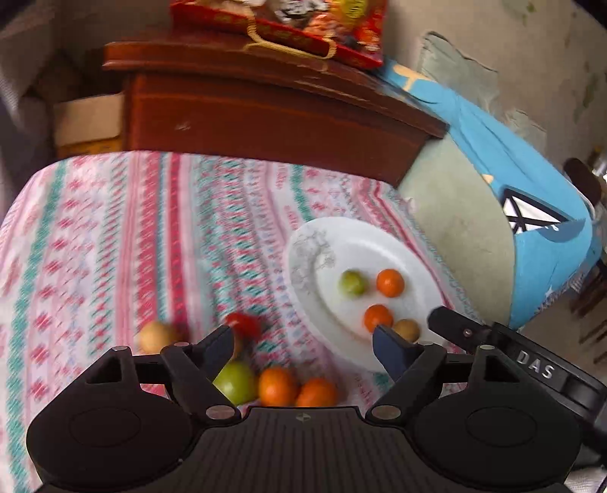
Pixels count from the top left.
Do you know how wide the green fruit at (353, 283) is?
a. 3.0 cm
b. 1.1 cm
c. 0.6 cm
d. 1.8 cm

a. 3.0 cm

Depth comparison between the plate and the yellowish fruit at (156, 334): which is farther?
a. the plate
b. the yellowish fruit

a. the plate

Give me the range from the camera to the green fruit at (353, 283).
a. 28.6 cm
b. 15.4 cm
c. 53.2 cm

a. 28.6 cm

